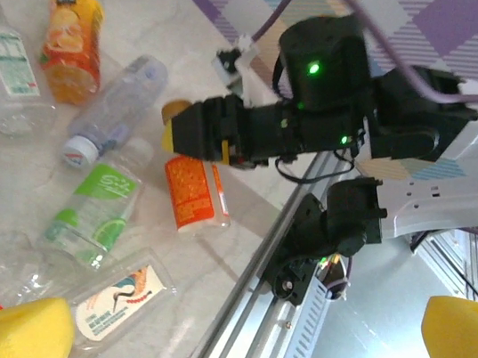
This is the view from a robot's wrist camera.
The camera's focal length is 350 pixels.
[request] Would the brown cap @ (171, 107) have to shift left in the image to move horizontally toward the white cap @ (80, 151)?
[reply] yes
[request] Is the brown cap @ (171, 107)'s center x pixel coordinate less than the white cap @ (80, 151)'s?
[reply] no
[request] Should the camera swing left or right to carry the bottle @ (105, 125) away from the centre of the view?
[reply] right
